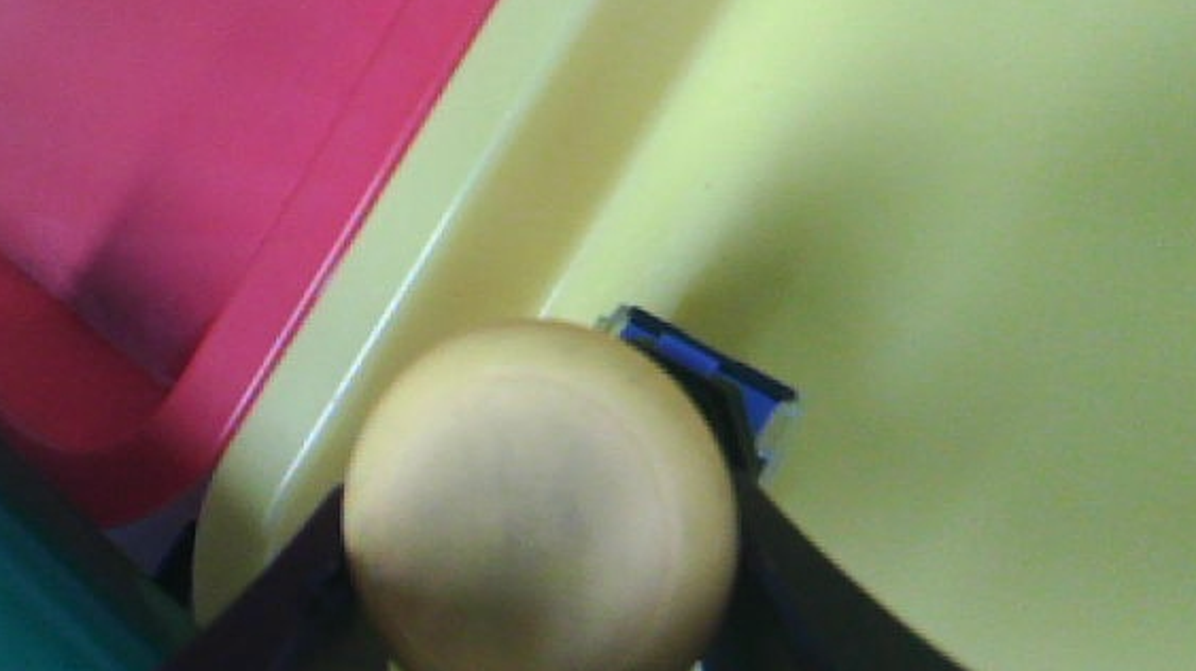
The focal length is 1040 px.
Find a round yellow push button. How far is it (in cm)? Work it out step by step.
Location: (542, 525)
Edge pixels: (372, 617), (712, 438)
Span in the image = sqrt((712 - 372)^2 + (617 - 438)^2) = 384 px
Actual span ≈ 3.5 cm
Distance = focal length * actual span / span in the image = 1040 * 3.5 / 384 = 9.5 cm
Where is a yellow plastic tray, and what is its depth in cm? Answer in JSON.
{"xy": [961, 211], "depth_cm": 17.0}
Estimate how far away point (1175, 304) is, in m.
0.159
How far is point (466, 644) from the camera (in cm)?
9.6
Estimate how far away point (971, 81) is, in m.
0.171
